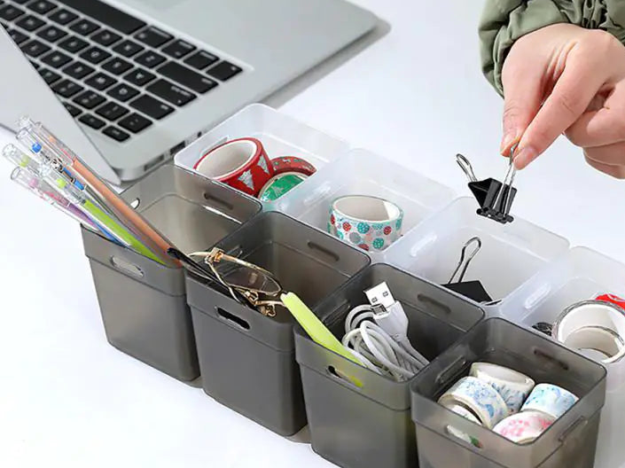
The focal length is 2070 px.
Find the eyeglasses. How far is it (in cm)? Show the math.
Location: (237, 278)
Edges: (170, 248), (284, 305)
Apparent size = sqrt((284 - 170)^2 + (305 - 248)^2) = 127 px
Real size: about 7.5 cm
Distance = focal length * real size / apparent size = 2070 * 7.5 / 127 = 122.2 cm
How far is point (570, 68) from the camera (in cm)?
128.2
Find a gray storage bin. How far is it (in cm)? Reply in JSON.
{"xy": [496, 463], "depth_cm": 111.5}
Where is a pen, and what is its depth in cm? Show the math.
Location: (93, 181)
Edges: (20, 120), (176, 262)
Apparent size = sqrt((176 - 20)^2 + (262 - 120)^2) = 211 px
Real size: about 12.4 cm
Distance = focal length * real size / apparent size = 2070 * 12.4 / 211 = 121.6 cm
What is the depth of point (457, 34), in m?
1.589
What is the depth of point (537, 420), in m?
1.126
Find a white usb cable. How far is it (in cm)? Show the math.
Location: (382, 336)
Edges: (365, 292), (405, 379)
Apparent size = sqrt((405 - 365)^2 + (379 - 292)^2) = 96 px
Real size: about 5.5 cm
Distance = focal length * real size / apparent size = 2070 * 5.5 / 96 = 118.6 cm
